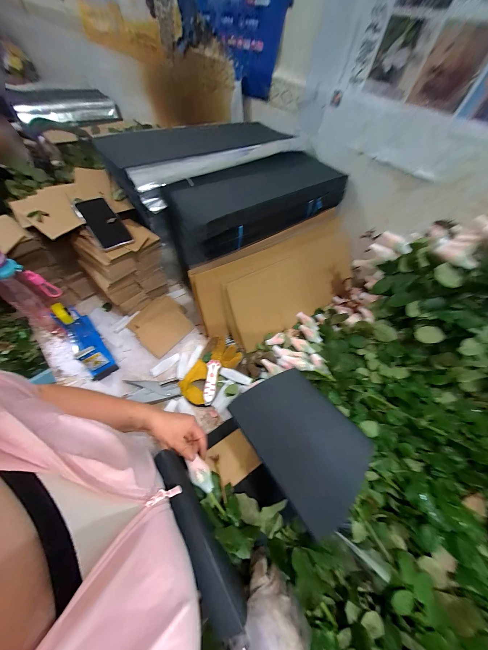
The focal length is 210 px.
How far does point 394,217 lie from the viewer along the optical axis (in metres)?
0.660

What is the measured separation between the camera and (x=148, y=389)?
0.529 m

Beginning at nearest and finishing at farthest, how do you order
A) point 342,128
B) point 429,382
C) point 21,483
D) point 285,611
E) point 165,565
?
point 21,483 < point 165,565 < point 285,611 < point 429,382 < point 342,128

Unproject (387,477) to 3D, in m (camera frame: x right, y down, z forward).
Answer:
(0.290, 0.309, 0.422)

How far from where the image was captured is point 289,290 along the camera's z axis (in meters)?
0.695

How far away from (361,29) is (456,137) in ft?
1.154

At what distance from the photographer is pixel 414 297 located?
1.771ft

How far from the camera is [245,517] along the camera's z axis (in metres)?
0.373

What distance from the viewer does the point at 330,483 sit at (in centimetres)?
30.6

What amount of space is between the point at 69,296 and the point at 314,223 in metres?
0.829

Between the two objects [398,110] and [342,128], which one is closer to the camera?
[398,110]

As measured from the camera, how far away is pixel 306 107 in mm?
696

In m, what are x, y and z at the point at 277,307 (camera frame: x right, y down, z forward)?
(0.110, -0.057, 0.676)

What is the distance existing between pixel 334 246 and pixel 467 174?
0.352m

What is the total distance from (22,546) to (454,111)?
3.127 feet

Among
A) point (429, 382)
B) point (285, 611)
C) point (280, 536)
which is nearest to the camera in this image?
point (285, 611)

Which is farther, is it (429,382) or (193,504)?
(429,382)

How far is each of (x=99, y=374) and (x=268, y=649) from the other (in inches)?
22.63

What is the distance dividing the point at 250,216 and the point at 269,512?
62.1 cm

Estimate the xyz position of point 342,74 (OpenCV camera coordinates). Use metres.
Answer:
(0.272, -0.695, 0.578)

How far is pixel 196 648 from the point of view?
0.188 m

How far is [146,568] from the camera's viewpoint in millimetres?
184

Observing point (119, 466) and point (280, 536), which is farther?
point (280, 536)
